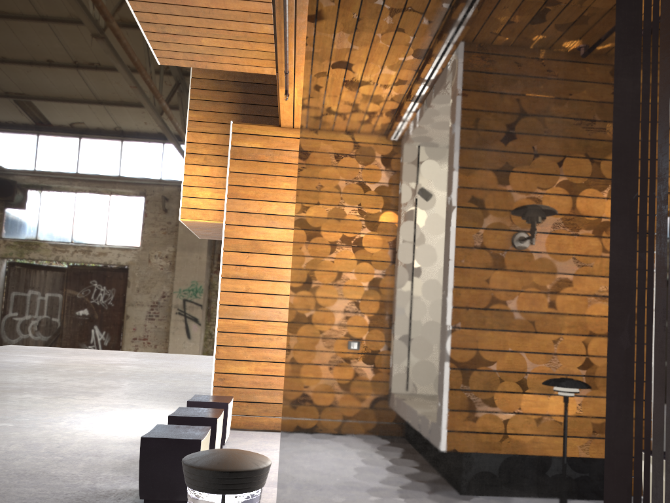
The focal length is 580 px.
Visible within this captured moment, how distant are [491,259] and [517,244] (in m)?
0.07

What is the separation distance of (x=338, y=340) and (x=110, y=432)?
181 inches

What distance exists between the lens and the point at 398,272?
4.44 ft

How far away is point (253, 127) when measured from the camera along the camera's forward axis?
19.3ft

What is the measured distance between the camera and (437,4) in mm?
1406

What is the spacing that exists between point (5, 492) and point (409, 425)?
3108mm

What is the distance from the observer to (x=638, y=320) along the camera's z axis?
139cm

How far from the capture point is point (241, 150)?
5.87 metres

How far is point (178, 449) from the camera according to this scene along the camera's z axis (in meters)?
3.33

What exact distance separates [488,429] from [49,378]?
8967 millimetres

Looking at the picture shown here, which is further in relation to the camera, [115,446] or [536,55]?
[115,446]

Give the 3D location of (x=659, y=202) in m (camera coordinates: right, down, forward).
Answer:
(0.79, -0.19, 1.42)

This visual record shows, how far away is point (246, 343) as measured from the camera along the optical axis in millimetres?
5736

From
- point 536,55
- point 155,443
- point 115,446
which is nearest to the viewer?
point 536,55

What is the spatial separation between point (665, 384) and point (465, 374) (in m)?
0.49

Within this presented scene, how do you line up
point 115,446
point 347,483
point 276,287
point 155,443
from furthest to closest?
point 276,287, point 115,446, point 155,443, point 347,483

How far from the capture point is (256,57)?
14.3ft

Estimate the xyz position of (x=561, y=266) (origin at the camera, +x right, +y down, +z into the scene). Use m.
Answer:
(0.54, -0.03, 1.38)

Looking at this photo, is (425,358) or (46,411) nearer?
(425,358)

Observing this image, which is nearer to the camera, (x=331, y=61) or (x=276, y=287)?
(x=331, y=61)

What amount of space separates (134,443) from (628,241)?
4480 mm

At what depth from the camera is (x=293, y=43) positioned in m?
4.11

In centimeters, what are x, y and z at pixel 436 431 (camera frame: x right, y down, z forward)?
(23, 35, 133)
